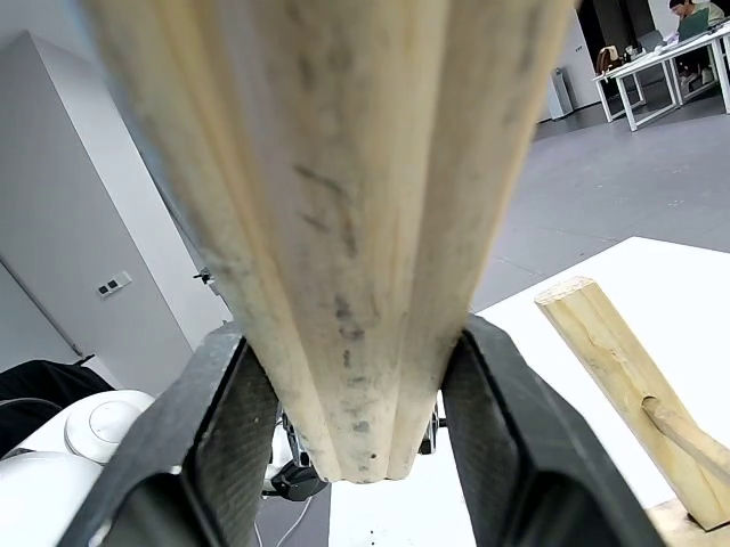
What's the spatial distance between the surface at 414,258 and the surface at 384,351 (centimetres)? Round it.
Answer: 2
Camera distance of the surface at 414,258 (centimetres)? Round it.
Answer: 5
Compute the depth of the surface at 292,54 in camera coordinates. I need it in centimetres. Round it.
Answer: 4
